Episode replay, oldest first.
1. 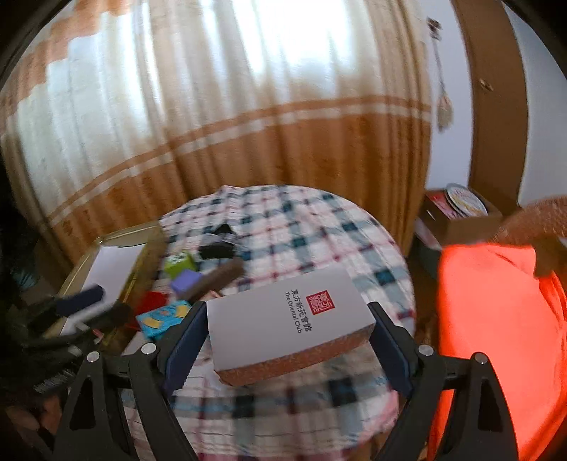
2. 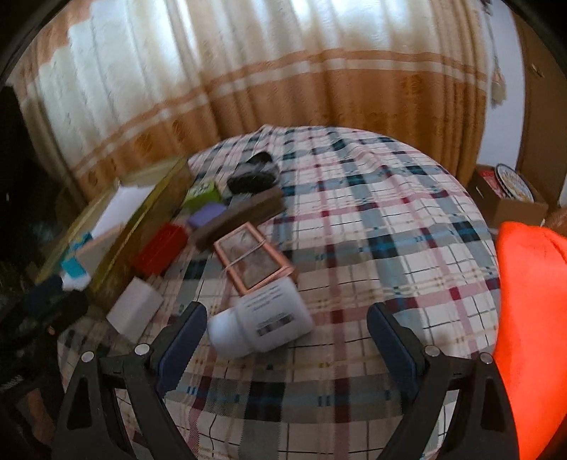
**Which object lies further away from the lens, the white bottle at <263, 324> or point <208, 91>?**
point <208, 91>

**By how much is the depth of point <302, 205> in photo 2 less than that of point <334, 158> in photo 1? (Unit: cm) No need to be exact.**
50

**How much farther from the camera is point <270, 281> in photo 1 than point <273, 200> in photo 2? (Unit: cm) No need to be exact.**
6

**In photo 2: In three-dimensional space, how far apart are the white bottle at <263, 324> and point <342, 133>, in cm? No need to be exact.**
35

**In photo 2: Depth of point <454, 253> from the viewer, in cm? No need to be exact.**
13

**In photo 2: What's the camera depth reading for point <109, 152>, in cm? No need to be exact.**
60

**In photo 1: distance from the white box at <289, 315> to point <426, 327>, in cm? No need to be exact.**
42

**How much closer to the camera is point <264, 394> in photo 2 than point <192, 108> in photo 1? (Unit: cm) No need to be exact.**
42

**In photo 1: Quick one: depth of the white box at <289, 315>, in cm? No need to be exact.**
10

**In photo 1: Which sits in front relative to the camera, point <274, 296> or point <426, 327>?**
point <274, 296>

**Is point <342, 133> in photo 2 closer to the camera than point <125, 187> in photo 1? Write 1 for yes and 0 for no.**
1

